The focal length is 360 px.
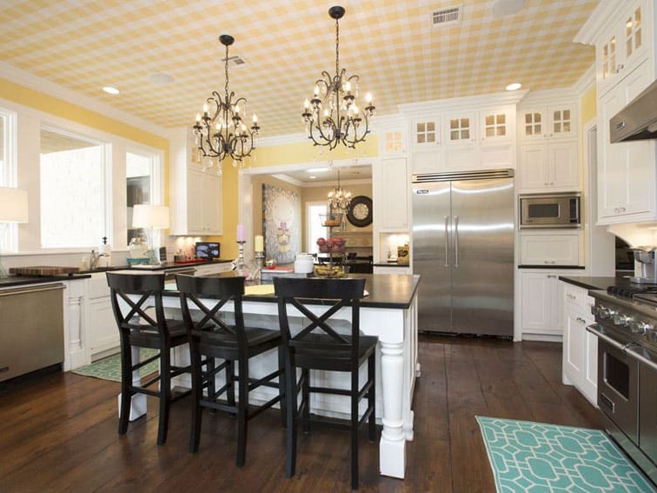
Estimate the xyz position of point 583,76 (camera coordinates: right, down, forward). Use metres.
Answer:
(2.71, -1.81, 3.82)

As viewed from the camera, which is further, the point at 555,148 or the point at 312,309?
the point at 555,148

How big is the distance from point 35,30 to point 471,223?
4.62 meters

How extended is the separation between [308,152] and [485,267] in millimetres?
3032

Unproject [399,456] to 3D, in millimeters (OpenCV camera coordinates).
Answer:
(352, 1047, 1786)

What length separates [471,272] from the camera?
440 cm

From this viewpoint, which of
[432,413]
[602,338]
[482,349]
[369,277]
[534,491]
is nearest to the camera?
[534,491]

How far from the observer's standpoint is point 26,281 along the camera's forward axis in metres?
2.98

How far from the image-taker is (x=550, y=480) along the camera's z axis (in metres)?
1.73

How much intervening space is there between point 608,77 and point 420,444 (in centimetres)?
290

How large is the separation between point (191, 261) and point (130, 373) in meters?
3.11

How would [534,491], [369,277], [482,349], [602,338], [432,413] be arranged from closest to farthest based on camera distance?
[534,491], [602,338], [432,413], [369,277], [482,349]

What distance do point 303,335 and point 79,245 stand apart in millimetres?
3747

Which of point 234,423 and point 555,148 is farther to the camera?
point 555,148

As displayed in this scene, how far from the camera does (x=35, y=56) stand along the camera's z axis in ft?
10.7

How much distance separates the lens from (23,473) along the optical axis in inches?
71.6

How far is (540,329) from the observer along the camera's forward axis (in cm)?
427

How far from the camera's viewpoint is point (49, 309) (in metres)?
3.12

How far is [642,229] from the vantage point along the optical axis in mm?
2537

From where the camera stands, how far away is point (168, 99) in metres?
4.29

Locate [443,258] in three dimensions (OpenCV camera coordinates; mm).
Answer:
(1439, 152, 4484)

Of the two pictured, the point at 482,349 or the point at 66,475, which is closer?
the point at 66,475

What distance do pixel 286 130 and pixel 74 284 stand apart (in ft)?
11.2
